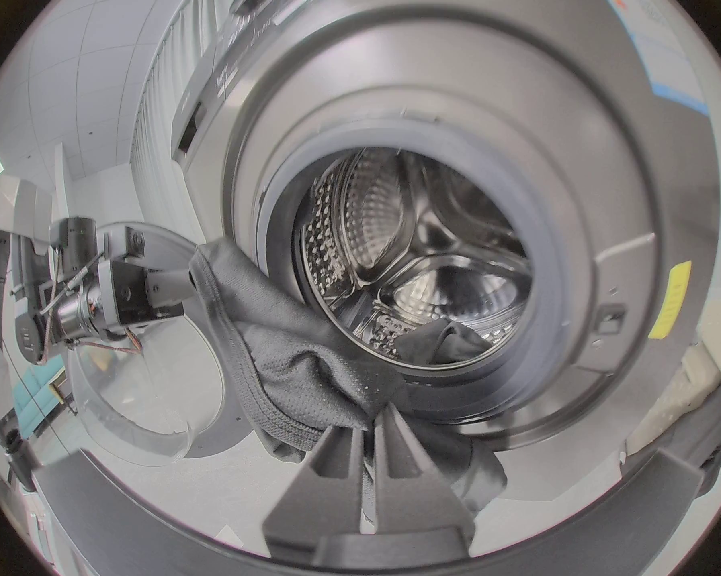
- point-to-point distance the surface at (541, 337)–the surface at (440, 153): 13.9cm
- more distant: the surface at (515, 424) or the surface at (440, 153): the surface at (515, 424)
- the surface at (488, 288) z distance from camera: 41.7cm
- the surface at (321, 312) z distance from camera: 34.4cm
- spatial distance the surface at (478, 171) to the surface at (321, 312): 30.0cm
